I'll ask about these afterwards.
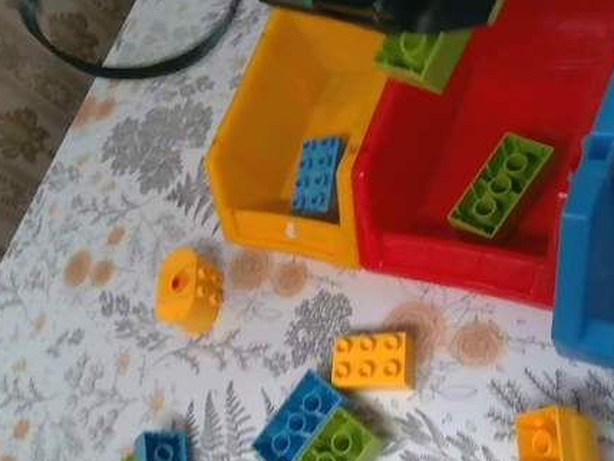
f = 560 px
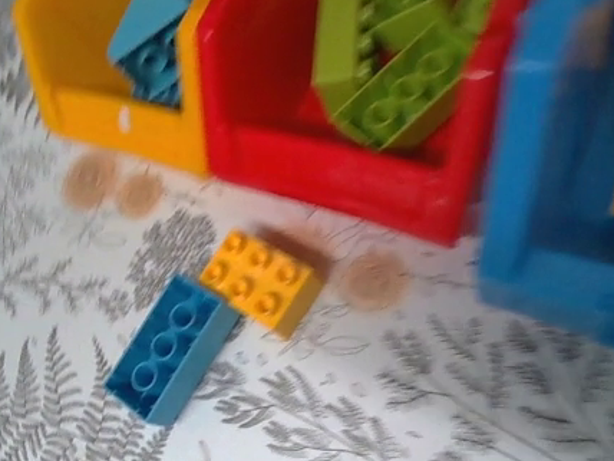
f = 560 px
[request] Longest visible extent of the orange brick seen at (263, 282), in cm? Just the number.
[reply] 5.0
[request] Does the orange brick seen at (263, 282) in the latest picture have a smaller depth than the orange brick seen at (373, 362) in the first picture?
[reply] yes
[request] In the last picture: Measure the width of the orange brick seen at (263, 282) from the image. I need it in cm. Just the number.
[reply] 3.3
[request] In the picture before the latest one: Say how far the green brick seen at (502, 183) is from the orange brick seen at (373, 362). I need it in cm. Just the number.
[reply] 13.3
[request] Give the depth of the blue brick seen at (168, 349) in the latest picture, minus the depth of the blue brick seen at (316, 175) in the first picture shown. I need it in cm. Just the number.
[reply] -14.3
